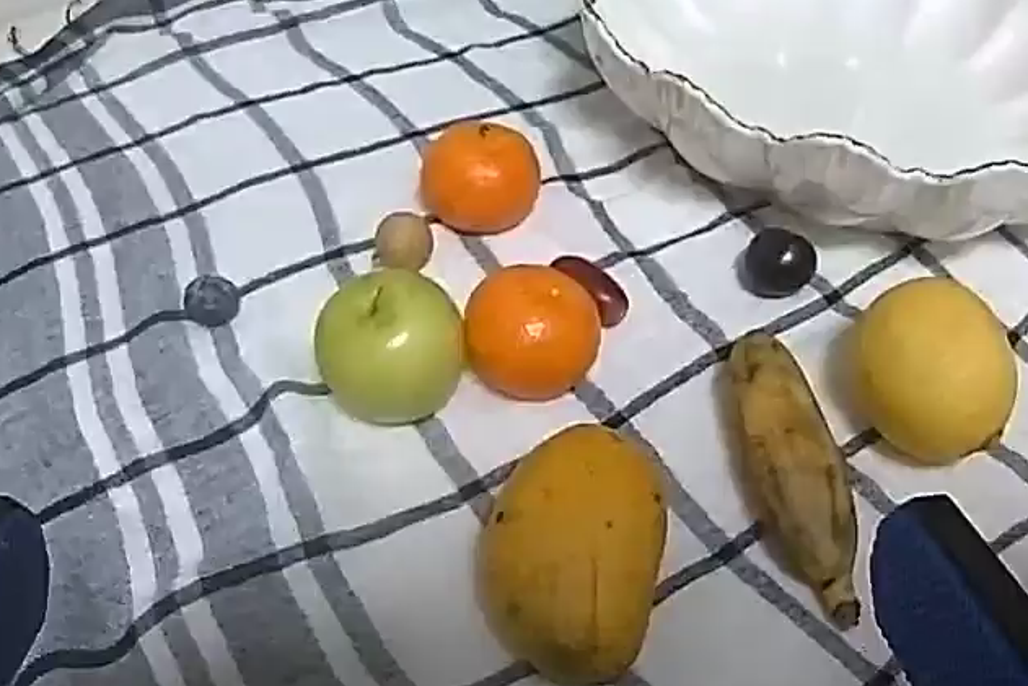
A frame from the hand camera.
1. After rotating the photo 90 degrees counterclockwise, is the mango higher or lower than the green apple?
higher
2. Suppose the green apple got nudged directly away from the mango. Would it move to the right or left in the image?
left
